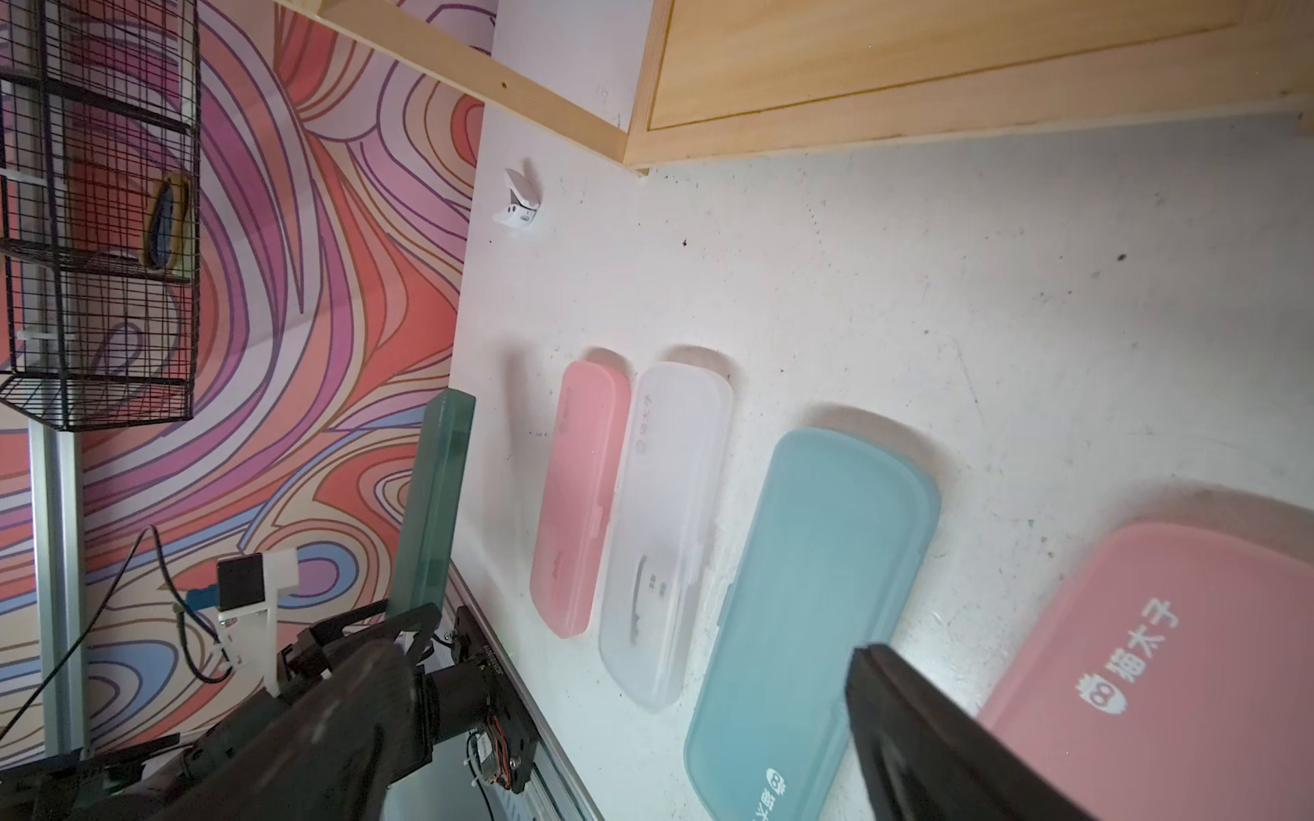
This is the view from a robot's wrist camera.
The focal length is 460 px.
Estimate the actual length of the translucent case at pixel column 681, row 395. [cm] 21.5
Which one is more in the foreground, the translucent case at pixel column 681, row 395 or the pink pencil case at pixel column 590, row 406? translucent case
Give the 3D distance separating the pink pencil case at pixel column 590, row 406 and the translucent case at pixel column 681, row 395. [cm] 10.0
